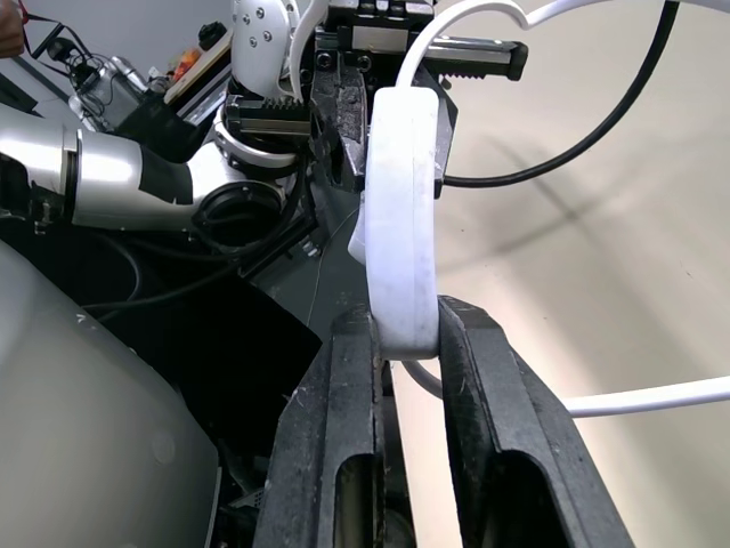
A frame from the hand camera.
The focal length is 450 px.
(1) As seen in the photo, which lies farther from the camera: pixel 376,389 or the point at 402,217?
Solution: point at 402,217
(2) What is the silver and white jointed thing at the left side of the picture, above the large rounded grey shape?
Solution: It is part of a robot arm.
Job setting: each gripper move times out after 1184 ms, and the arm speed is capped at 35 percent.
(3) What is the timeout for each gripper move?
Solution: 1184 ms
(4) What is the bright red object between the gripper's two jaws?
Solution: It's white, not red.
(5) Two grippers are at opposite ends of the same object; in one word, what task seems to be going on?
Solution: Handover
